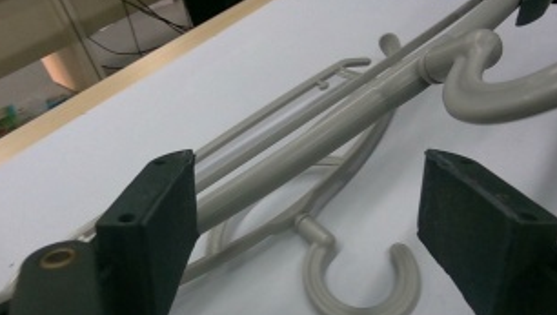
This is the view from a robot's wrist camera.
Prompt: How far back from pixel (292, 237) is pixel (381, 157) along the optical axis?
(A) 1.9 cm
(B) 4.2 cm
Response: (B) 4.2 cm

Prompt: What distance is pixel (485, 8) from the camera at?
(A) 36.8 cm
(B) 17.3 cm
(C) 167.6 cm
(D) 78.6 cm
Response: (B) 17.3 cm

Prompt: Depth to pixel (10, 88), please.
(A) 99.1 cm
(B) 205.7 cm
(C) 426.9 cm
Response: (B) 205.7 cm

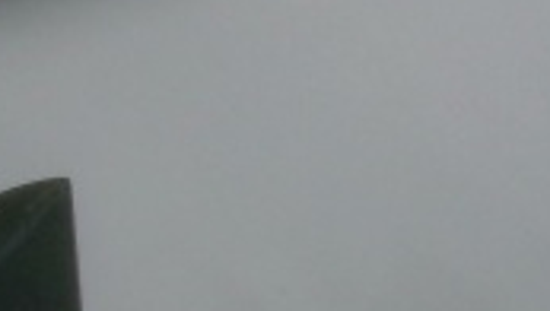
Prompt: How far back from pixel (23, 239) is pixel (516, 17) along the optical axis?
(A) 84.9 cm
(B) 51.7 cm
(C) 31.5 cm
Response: (C) 31.5 cm

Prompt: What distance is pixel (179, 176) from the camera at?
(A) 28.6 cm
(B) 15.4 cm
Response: (A) 28.6 cm

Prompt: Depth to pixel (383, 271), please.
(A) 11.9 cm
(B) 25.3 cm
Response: (B) 25.3 cm

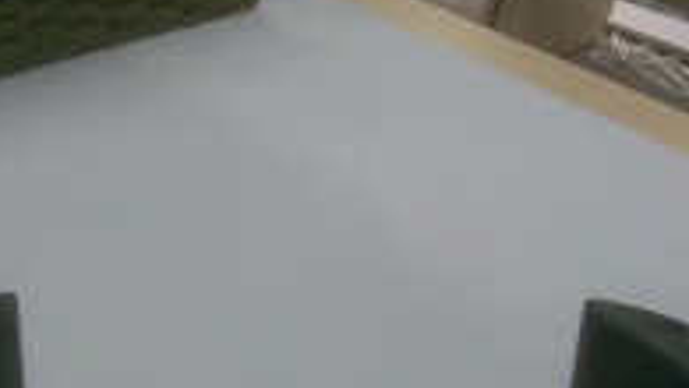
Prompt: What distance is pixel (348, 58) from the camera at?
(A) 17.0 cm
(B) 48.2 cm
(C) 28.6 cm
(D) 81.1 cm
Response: (B) 48.2 cm

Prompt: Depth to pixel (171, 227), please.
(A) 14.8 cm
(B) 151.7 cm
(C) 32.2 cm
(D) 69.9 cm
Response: (C) 32.2 cm

